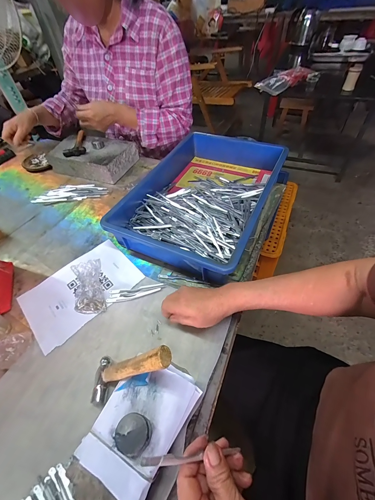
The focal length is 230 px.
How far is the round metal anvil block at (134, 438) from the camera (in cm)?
27.2
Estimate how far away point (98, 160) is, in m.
0.709
